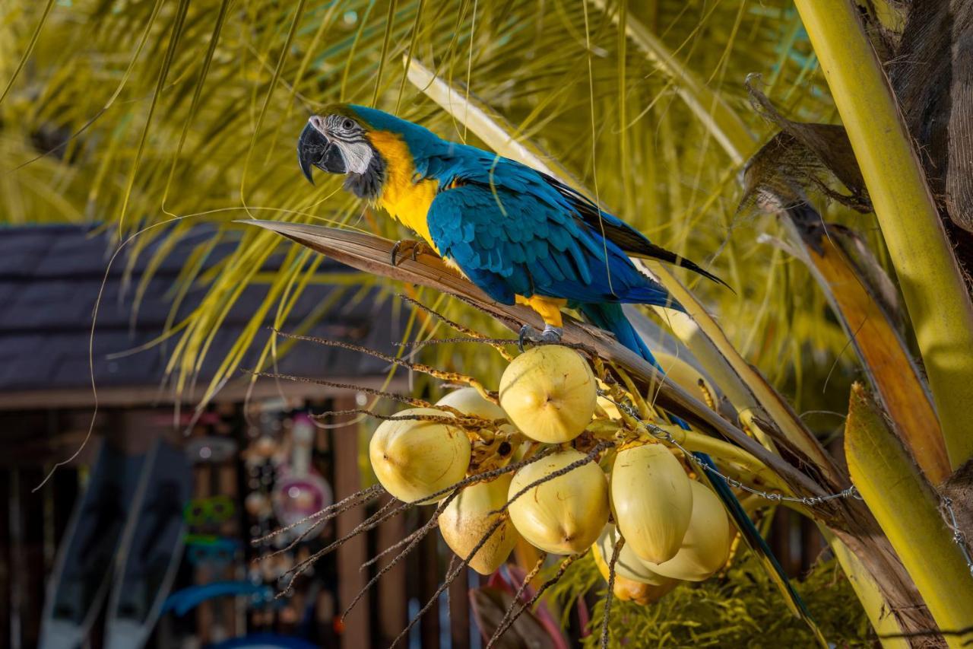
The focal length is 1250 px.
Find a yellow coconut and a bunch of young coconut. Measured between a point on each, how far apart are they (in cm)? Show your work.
Yellow coconut: pixel (651, 501), depth ≈ 150.3 cm
Bunch of young coconut: pixel (556, 482), depth ≈ 151.9 cm
Difference across the image ≈ 11.4 cm
Depth difference = 151.9 - 150.3 = 1.6 cm
Distance = sqrt(difference across the image^2 + depth difference^2) = sqrt(11.4^2 + 1.6^2) = 11.5 cm
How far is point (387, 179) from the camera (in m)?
1.989
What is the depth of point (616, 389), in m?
1.654
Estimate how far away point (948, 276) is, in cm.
156.1
